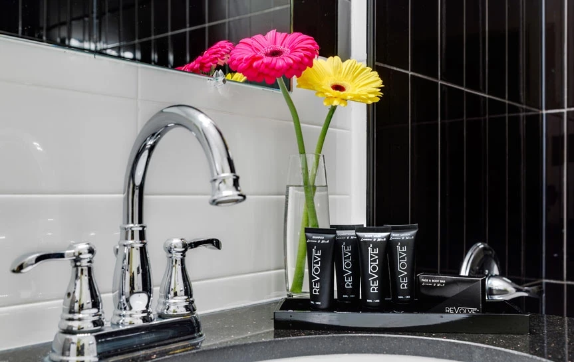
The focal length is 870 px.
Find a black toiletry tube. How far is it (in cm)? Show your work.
Location: (320, 266)
Endpoints: (320, 228), (321, 309)
Size in pixels = sqrt((321 - 320)^2 + (309 - 228)^2) = 81 px
Physical size ≈ 9.6 cm
Depth = focal length * physical size / size in pixels = 870 * 9.6 / 81 = 103.1 cm
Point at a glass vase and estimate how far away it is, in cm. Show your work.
Location: (303, 216)
Endpoints: (294, 295), (310, 153)
Size in pixels = sqrt((310 - 294)^2 + (295 - 153)^2) = 143 px
Physical size ≈ 18.5 cm
Depth = focal length * physical size / size in pixels = 870 * 18.5 / 143 = 112.6 cm
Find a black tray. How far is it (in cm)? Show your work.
Location: (401, 319)
Endpoints: (273, 317), (529, 321)
Size in pixels = sqrt((529 - 273)^2 + (321 - 317)^2) = 256 px
Physical size ≈ 29.2 cm
Depth = focal length * physical size / size in pixels = 870 * 29.2 / 256 = 99.2 cm
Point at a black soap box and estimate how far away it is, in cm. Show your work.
Location: (451, 293)
Endpoints: (418, 291), (485, 296)
Size in pixels = sqrt((485 - 418)^2 + (296 - 291)^2) = 67 px
Physical size ≈ 7.9 cm
Depth = focal length * physical size / size in pixels = 870 * 7.9 / 67 = 102.6 cm
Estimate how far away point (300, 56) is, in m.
1.060
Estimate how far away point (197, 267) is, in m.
1.078
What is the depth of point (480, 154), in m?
1.479
